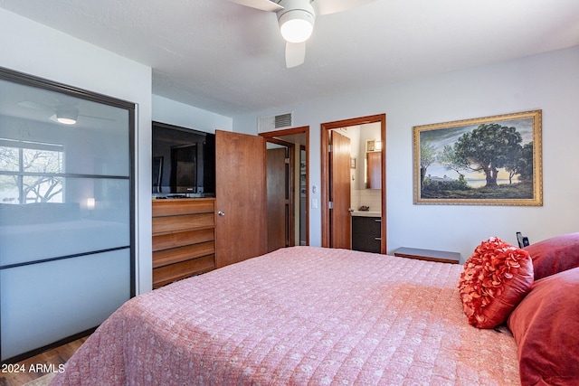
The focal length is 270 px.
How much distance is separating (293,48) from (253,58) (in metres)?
0.69

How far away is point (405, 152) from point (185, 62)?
8.05ft

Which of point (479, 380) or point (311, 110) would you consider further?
point (311, 110)

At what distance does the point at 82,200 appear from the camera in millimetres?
2268

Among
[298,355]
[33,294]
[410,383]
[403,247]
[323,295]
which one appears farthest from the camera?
[403,247]

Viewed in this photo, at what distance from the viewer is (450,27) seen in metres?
2.01

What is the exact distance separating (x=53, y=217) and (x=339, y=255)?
2.26 m

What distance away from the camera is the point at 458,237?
2746mm

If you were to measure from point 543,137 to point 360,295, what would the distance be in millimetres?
2387

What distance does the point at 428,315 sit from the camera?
1.09 metres

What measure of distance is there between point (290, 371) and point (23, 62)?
2.65 m

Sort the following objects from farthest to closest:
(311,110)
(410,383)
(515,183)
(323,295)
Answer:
(311,110) → (515,183) → (323,295) → (410,383)

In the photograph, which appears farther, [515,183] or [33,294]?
[515,183]

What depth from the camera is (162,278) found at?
3127mm

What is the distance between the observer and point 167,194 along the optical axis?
3.26 m

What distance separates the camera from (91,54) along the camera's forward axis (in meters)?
2.28

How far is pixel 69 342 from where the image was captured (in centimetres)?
220

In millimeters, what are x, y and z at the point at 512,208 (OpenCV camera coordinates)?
(2070, 143, 2512)

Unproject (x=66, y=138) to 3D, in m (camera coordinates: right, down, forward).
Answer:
(-1.78, -0.43, 2.16)

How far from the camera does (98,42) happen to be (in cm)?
223

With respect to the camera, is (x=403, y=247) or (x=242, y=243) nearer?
(x=403, y=247)

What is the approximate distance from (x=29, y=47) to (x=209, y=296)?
2.25 m

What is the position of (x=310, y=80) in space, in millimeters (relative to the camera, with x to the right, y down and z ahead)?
(235, -1238, 2986)
